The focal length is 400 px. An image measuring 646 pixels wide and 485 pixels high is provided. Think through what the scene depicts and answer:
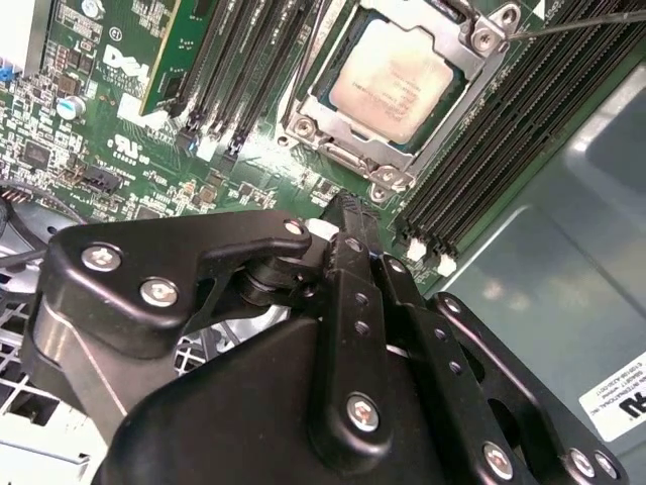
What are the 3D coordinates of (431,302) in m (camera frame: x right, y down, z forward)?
(0.034, 0.019, 0.122)

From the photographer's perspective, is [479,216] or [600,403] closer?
[600,403]

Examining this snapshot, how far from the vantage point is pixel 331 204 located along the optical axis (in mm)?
163

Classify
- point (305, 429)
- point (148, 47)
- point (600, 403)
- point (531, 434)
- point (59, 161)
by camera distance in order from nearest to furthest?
1. point (305, 429)
2. point (531, 434)
3. point (600, 403)
4. point (148, 47)
5. point (59, 161)

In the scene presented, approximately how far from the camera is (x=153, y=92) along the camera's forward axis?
15.1 centimetres

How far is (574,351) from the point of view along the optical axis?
5.79 inches

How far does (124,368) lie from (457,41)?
166mm

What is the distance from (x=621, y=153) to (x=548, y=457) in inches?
5.71

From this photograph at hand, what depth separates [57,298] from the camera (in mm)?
66

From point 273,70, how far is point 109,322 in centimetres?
13.9

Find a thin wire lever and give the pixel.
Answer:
(576, 24)

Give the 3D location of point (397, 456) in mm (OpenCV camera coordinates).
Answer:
(12, 35, 65)

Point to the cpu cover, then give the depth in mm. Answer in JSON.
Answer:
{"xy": [337, 151], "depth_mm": 188}

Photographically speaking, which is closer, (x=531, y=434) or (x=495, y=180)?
(x=531, y=434)

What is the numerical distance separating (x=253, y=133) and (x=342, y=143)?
0.139 ft

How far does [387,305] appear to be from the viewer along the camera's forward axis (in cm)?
10.9

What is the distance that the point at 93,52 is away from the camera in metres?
0.170

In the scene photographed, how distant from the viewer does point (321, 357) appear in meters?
0.074

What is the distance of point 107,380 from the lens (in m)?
0.062
